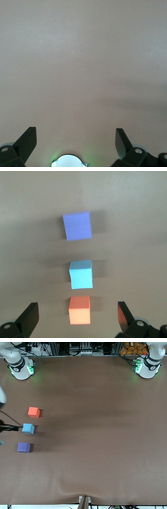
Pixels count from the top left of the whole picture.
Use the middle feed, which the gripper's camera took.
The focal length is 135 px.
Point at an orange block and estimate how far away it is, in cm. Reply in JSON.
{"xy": [79, 310], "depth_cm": 39.7}
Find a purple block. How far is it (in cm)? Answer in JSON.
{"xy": [77, 225], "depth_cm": 30.1}
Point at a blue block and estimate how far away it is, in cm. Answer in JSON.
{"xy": [81, 274], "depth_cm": 34.6}
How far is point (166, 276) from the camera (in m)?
0.41
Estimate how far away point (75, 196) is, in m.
0.34
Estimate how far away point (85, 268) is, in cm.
34.2
